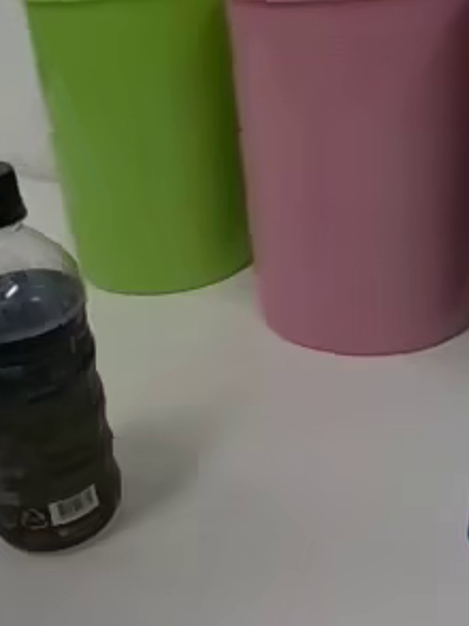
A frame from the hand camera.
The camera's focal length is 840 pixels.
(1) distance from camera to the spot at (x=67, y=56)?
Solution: 55.3 centimeters
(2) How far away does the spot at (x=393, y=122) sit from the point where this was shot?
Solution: 46.3 centimeters
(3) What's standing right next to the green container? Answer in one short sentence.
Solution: The pink container is standing right next to the green one.
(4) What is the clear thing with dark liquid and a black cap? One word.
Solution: Bottle
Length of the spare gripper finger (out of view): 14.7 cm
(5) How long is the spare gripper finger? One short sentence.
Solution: The spare gripper finger is 14.7 cm long.
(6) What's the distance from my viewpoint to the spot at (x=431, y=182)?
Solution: 48.6 centimeters
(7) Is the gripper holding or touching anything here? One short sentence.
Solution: No gripper is visible in the photo, and nothing is seen being held.
